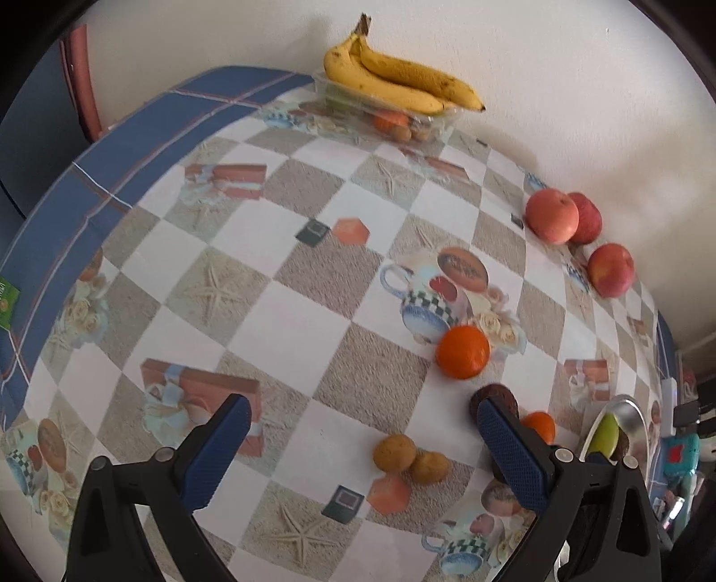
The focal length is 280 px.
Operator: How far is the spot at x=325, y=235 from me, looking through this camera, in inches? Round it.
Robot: I'd estimate 8 inches.
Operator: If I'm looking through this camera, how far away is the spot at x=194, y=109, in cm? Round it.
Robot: Looks like 26 centimeters.
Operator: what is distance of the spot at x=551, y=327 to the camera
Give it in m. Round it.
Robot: Looks like 0.23 meters.
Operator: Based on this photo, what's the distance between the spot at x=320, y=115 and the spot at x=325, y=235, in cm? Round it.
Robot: Looks like 21 centimeters.
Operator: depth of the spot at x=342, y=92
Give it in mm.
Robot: 250 millimeters.
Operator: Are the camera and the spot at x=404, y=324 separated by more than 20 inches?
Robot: nope
